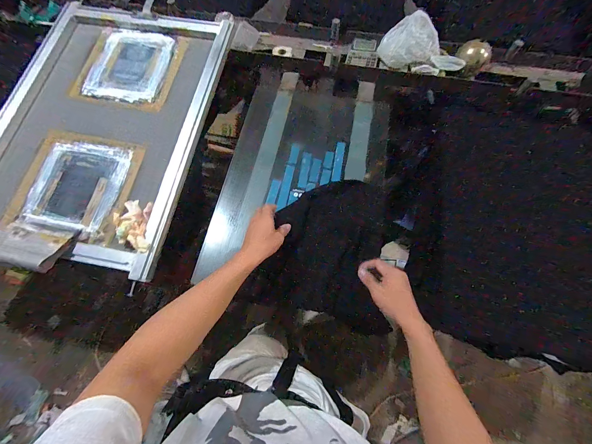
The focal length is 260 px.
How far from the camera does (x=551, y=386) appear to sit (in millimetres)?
271

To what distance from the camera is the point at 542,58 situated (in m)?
0.702

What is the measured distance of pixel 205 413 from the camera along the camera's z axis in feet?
1.183

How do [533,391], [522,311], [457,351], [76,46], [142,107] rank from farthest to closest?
[76,46], [142,107], [457,351], [522,311], [533,391]

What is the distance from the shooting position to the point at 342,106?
0.797 metres

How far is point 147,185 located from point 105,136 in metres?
0.219

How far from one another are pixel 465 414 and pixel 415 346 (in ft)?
0.327

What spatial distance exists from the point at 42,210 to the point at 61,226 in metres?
0.096

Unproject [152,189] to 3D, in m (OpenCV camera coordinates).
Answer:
(-0.354, -0.080, 0.642)

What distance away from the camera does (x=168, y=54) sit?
0.793 meters

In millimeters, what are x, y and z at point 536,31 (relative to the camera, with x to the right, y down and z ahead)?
(640, -506, 691)

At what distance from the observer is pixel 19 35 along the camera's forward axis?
1.011m

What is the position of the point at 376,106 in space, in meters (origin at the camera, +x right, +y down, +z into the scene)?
(0.241, -0.348, 0.782)

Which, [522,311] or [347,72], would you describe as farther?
[347,72]

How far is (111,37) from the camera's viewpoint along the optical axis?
31.95 inches

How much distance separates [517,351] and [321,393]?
0.315 m

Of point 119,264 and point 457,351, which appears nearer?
point 457,351

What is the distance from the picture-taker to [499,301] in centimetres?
35.2

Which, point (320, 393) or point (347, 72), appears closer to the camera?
point (320, 393)

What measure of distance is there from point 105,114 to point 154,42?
11.10 inches

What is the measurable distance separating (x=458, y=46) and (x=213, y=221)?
88.8 centimetres

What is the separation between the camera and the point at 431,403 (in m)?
0.394

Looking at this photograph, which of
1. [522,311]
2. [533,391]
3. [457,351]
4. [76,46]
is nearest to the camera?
[533,391]
